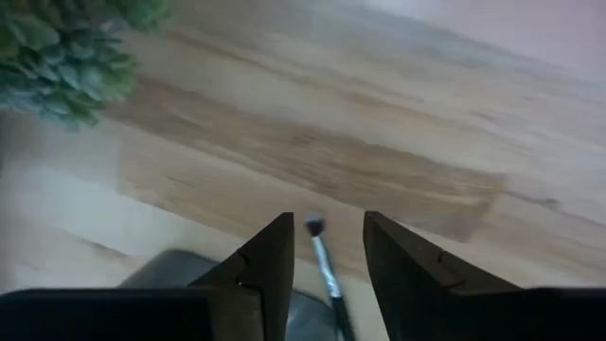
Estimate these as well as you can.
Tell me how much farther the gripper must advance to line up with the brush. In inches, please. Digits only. 2
